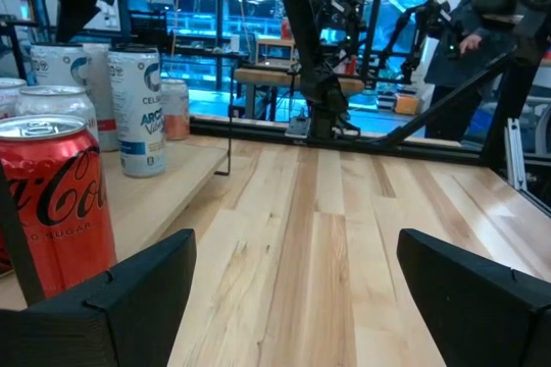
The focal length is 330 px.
how much further does the gripper need to advance to be level with the red cans @ (x=40, y=194) -> 81 mm
Determine if the red cans @ (x=40, y=194) is positioned left of the end effector. -> yep
